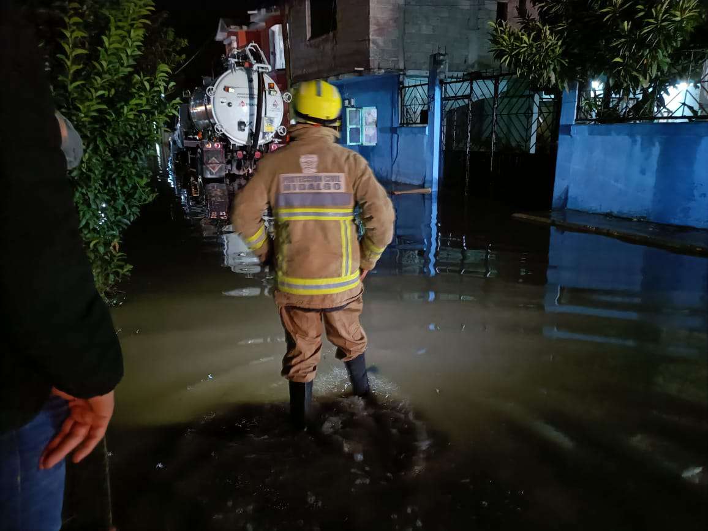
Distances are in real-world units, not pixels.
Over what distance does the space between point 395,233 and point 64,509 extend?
7766 mm

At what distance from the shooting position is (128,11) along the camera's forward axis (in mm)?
3783

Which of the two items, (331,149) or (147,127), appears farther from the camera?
(147,127)

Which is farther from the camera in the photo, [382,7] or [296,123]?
[382,7]

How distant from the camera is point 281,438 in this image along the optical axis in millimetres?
3367

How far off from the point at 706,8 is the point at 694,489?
9.40 m

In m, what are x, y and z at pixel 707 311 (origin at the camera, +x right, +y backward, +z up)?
(3.61, -5.47, -0.47)

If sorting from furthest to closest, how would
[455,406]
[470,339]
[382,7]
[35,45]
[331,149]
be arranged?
[382,7]
[470,339]
[455,406]
[331,149]
[35,45]

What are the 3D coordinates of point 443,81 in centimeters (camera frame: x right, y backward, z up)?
(257, -1548, 530)

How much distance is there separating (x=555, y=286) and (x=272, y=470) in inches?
179

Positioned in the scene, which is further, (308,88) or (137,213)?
(137,213)

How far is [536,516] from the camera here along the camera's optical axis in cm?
268

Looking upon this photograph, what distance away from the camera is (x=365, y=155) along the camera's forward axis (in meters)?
19.7

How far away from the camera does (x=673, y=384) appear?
3986 millimetres

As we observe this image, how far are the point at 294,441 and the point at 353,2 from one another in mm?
17126

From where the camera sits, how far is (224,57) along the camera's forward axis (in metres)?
13.8

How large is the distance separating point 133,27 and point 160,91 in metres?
0.62

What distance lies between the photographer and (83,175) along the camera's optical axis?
4.12 metres

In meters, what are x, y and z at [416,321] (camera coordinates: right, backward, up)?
(0.63, -5.36, -0.56)

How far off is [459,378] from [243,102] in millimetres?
11445

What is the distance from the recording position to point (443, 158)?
56.2ft

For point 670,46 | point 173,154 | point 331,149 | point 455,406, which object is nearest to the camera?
point 331,149

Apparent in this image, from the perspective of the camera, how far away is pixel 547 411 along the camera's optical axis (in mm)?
3662
